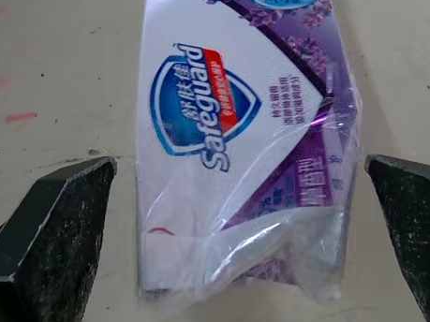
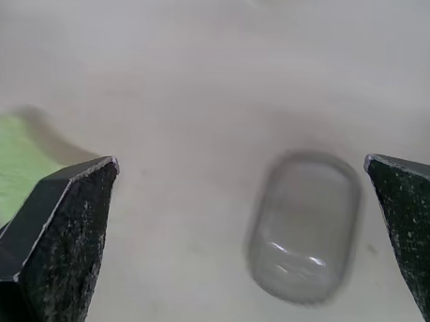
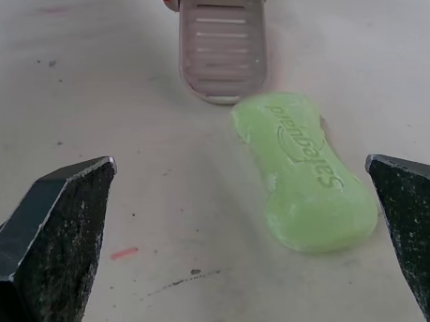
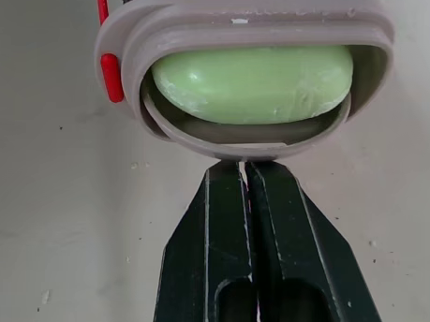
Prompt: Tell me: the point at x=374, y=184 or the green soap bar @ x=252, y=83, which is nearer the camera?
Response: The green soap bar @ x=252, y=83

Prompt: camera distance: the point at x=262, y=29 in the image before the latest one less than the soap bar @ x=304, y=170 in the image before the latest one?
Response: No

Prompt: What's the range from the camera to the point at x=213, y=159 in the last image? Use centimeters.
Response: 12.6cm

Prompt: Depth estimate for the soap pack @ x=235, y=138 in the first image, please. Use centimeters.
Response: 9.2cm

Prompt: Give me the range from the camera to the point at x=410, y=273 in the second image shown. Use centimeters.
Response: 8.4cm

